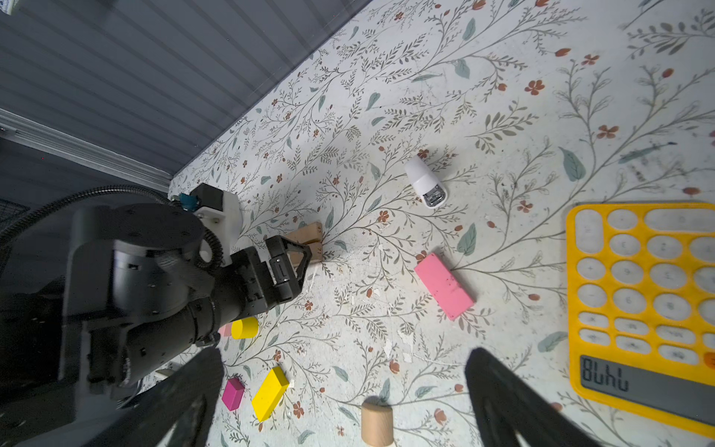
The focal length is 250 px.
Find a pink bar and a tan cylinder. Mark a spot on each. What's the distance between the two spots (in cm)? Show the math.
Pink bar: pixel (443, 286), depth: about 25.5 cm
Tan cylinder: pixel (376, 423), depth: about 25.8 cm
Offset across the image: about 15.0 cm
Depth offset = 25.8 - 25.5 = 0.3 cm
Total distance = sqrt(offset across the image^2 + depth offset^2) = sqrt(15.0^2 + 0.3^2) = 15.0 cm
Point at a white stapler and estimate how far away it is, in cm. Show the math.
Location: (425, 181)
Edges: (408, 161), (441, 205)
Span in pixels = sqrt((441 - 408)^2 + (205 - 161)^2) = 55 px
True span: about 6.2 cm
Distance from the camera = focal length * true span / span in pixels = 250 * 6.2 / 55 = 28.2 cm
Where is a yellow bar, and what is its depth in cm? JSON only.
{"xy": [271, 393], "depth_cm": 34.6}
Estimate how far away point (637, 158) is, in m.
0.208
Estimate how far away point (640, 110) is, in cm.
21.5
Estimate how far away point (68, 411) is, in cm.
15.2
